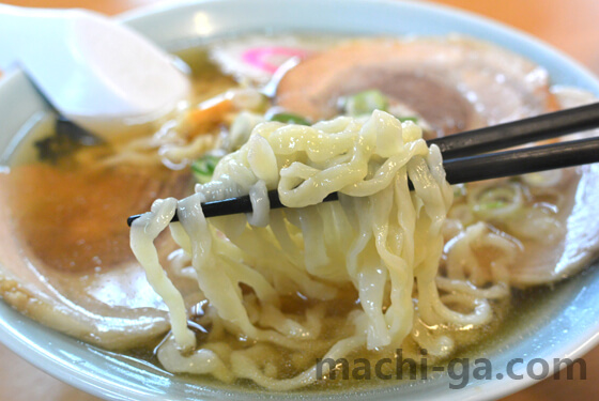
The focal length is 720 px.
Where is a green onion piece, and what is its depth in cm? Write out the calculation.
Location: (496, 200)
Edges: (469, 204), (523, 196)
Apparent span = sqrt((523 - 469)^2 + (204 - 196)^2) = 55 px
Actual span ≈ 1.7 cm
Depth = focal length * actual span / apparent span = 720 * 1.7 / 55 = 22.3 cm
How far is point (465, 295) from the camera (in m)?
0.197
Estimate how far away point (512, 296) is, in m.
0.197
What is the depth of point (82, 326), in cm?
18.4
